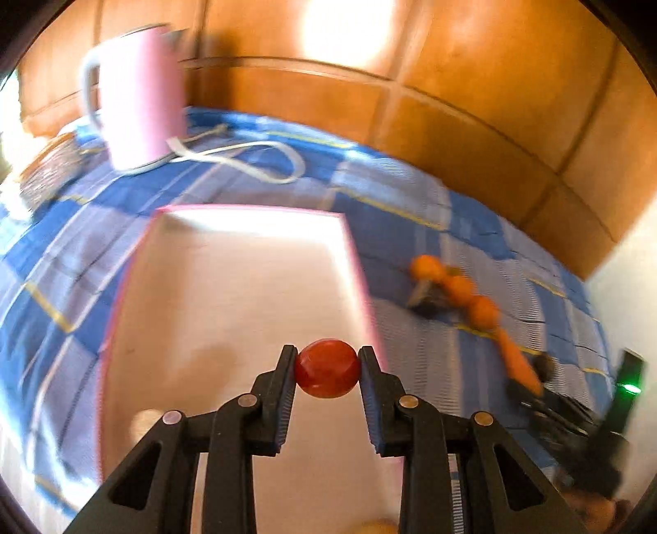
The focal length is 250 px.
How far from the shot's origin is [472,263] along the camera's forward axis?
0.314m

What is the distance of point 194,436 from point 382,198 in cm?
35.1

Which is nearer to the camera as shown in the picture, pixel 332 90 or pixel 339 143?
pixel 332 90

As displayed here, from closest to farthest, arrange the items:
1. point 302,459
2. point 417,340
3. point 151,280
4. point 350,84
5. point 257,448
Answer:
point 257,448, point 302,459, point 151,280, point 417,340, point 350,84

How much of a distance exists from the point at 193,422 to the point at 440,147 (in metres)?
0.501

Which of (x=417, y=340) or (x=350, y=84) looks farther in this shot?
(x=350, y=84)

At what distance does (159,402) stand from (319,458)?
116 mm

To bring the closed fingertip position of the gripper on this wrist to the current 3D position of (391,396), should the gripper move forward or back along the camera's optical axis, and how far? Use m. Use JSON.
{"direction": "back", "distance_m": 0.048}

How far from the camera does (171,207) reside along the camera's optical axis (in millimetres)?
207

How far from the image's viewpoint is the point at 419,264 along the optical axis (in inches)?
10.03

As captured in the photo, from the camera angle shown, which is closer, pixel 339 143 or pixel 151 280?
pixel 151 280

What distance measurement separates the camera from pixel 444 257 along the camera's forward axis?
0.307 meters

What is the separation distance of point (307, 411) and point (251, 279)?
119mm

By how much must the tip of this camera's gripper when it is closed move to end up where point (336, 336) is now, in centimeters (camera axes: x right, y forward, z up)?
(0.9, 6.9, -0.6)

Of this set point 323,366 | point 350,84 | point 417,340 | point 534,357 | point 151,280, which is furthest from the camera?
point 350,84

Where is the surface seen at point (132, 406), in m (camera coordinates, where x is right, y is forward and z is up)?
(-0.136, 0.124, -0.085)

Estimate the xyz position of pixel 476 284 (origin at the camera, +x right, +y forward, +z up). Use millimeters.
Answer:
(197, 291, 2)

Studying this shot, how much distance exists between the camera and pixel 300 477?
0.129m

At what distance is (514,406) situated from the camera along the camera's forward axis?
19.3cm

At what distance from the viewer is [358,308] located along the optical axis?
19.7cm

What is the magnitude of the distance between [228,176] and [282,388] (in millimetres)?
312

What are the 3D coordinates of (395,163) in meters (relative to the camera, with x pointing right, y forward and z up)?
(0.124, 0.404, 0.220)

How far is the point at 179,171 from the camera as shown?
0.970 feet

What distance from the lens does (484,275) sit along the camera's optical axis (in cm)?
30.7

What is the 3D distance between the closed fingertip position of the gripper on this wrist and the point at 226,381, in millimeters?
81

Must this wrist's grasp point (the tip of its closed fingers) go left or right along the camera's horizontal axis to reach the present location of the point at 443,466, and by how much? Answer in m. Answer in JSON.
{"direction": "right", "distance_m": 0.031}

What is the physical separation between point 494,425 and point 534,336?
311mm
